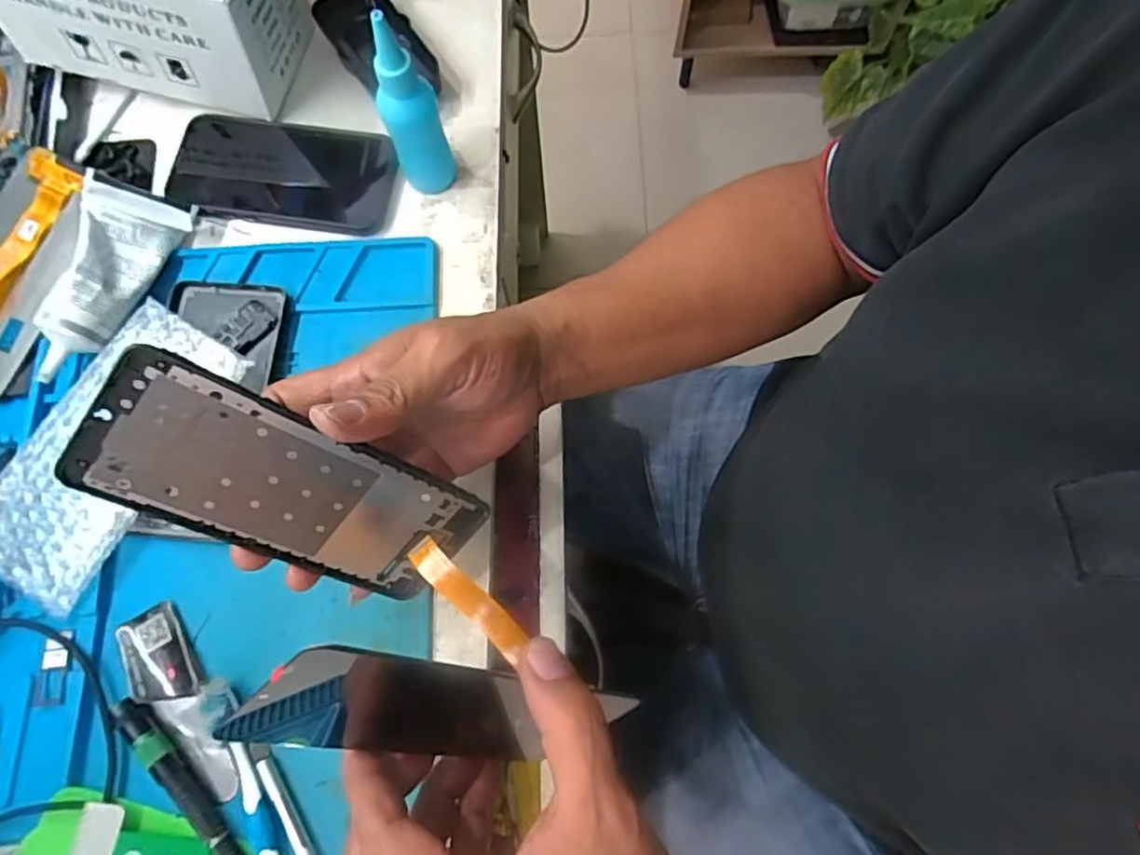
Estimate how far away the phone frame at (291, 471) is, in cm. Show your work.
Endpoints: (99, 390), (453, 554)
Actual size ≈ 16.9 cm
Size in pixels = sqrt((453 - 99)^2 + (554 - 390)^2) = 390 px
Focal length ≈ 650 px
Depth = focal length * actual size / size in pixels = 650 * 16.9 / 390 = 28.2 cm
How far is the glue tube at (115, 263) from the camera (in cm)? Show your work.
Endpoints: (130, 187), (47, 382)
Actual size ≈ 13.0 cm
Size in pixels = sqrt((130 - 47)^2 + (382 - 187)^2) = 212 px
Depth = focal length * actual size / size in pixels = 650 * 13.0 / 212 = 39.9 cm
